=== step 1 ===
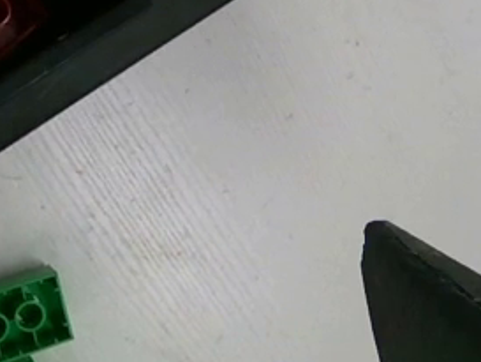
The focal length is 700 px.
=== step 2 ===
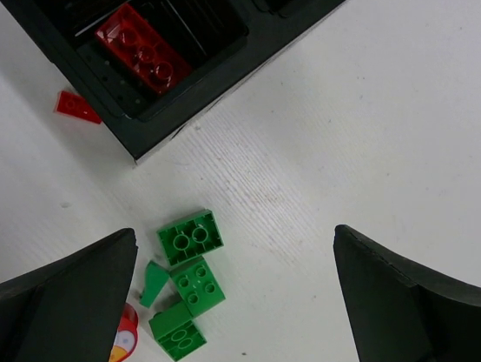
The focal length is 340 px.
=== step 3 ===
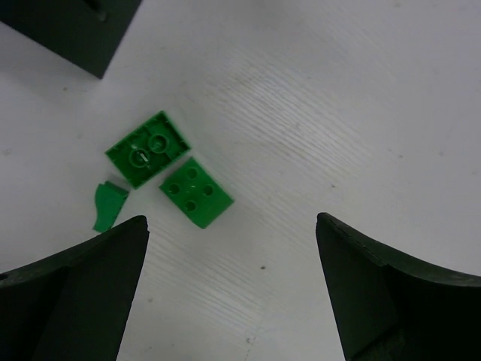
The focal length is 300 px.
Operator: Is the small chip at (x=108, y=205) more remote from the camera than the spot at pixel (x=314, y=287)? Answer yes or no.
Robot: No.
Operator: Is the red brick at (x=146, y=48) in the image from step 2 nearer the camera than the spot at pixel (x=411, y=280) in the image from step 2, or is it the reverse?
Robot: The spot at pixel (x=411, y=280) in the image from step 2.
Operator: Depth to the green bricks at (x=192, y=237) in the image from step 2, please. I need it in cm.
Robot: 28.0 centimetres.
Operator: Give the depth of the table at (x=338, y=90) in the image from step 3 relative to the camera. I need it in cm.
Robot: 23.0 centimetres.
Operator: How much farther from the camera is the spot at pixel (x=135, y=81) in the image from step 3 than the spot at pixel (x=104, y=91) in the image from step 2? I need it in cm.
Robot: 5.1 centimetres.
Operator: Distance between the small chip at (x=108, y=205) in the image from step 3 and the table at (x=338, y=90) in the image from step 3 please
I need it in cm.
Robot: 19.0 centimetres.
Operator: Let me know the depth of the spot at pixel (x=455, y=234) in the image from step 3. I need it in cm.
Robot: 26.1 centimetres.
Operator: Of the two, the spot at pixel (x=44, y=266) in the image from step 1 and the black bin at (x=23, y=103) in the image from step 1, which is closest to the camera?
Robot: The black bin at (x=23, y=103) in the image from step 1.
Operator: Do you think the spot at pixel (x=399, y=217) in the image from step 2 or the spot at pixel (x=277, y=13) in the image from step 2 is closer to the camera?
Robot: The spot at pixel (x=277, y=13) in the image from step 2.
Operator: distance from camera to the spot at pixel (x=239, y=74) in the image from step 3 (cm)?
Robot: 21.9 centimetres.
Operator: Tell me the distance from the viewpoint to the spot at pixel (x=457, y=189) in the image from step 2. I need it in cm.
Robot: 38.6 centimetres.
